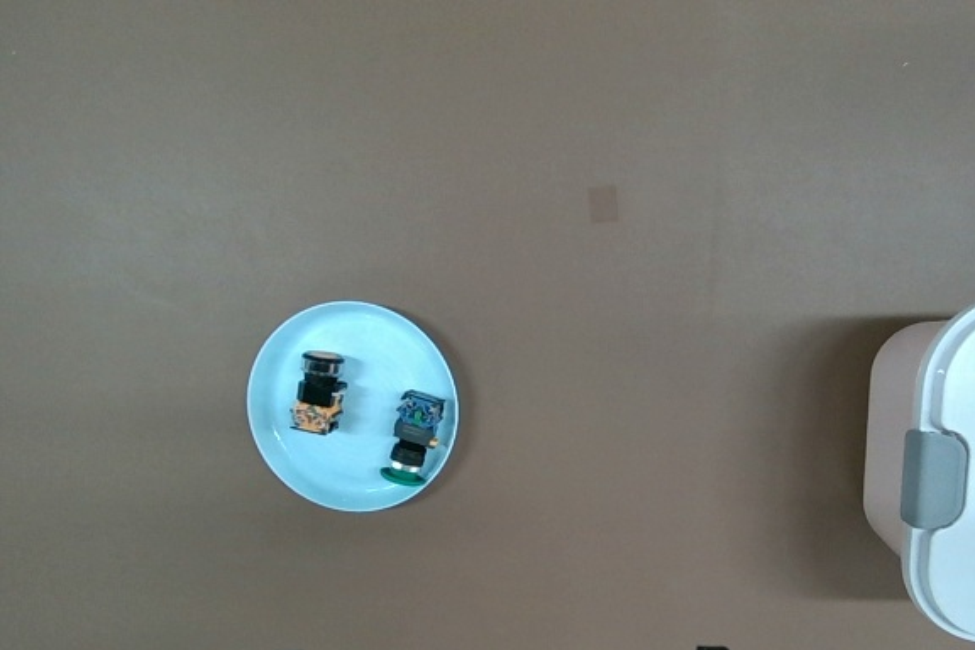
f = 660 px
The real-world width of the blue plate is close to 18.4 cm.
The camera sees the blue plate at a depth of 59.3 cm.
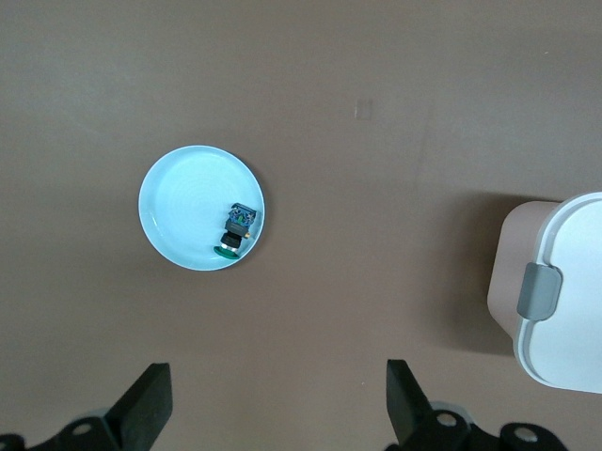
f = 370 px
The real-world width of the light blue plate is close to 18.4 cm.
The camera sees the light blue plate at a depth of 54.1 cm.
